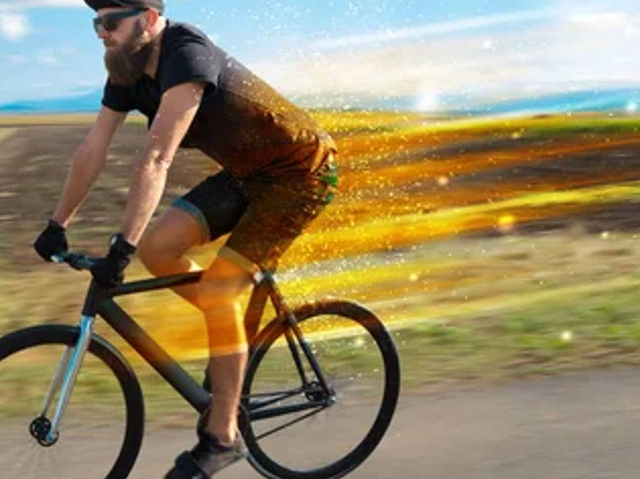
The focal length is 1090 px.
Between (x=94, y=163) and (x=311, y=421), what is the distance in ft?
4.94

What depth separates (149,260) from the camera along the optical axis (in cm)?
427

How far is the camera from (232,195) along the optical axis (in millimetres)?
4422

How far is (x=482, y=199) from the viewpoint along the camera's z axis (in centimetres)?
2153

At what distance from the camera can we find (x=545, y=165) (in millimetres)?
30173

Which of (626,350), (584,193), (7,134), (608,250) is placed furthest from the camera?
(7,134)

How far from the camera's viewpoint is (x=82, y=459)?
4285 mm

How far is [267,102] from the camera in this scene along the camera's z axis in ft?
13.8

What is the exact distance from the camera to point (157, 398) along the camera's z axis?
6.05 meters

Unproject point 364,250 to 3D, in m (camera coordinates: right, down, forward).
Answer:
(0.59, 0.15, 14.55)

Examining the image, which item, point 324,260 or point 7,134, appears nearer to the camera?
point 324,260

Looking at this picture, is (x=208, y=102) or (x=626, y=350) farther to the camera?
(x=626, y=350)

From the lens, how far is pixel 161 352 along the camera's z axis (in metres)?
4.36

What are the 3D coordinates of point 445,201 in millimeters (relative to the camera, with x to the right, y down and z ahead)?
(2453, -739, 21625)

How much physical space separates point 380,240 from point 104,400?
11.5 meters

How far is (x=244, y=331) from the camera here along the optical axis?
449cm

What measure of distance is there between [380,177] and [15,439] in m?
25.8

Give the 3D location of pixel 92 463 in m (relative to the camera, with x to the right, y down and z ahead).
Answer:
(-0.91, 0.90, 4.29)

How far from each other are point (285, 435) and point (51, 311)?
5.29 meters

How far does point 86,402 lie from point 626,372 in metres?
3.46

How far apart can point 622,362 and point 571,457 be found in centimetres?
212

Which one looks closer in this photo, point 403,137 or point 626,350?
point 626,350

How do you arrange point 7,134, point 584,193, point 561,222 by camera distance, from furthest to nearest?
1. point 7,134
2. point 584,193
3. point 561,222
